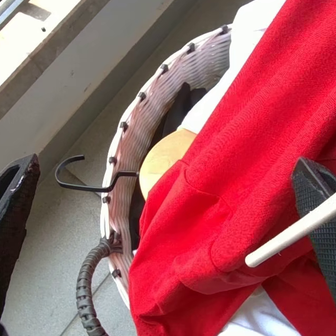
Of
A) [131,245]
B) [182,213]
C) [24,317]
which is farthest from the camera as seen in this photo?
[24,317]

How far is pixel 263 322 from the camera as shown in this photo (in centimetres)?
30.7

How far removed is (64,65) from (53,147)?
0.173m

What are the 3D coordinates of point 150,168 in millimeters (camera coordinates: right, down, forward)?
(-19, 0, 370)

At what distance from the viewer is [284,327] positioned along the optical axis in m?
0.300

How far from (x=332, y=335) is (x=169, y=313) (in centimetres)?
13.6

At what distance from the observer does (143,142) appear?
421mm

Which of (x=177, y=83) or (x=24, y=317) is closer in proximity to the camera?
(x=177, y=83)

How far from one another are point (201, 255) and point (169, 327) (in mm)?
116

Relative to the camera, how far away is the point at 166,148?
0.367 meters

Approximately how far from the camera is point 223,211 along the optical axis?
24.3 centimetres

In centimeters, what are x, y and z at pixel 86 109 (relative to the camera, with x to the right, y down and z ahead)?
(-16.6, -11.9, 68.3)

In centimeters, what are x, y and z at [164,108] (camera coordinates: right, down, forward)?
(-0.5, -7.5, 42.9)

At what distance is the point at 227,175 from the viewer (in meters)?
0.227

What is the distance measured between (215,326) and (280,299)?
0.209 ft

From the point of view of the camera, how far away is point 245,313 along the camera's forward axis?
12.31 inches

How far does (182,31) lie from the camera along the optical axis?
0.811 metres

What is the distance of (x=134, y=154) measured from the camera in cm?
40.9

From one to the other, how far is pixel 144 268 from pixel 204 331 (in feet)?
0.262

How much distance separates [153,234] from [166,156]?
0.104 m

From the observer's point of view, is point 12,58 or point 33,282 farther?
point 33,282

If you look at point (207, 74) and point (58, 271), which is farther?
point (58, 271)

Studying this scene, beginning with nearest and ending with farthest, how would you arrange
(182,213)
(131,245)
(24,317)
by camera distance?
(182,213)
(131,245)
(24,317)
